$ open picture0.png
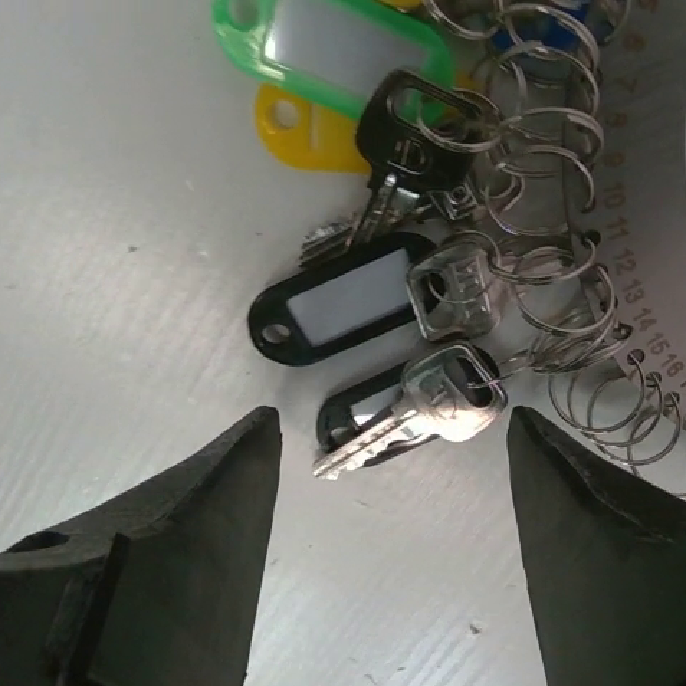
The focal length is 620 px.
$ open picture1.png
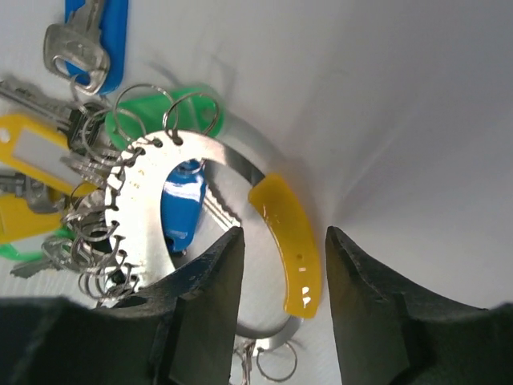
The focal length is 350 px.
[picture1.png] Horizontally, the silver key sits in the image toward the left.
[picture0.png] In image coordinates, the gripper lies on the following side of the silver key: left.
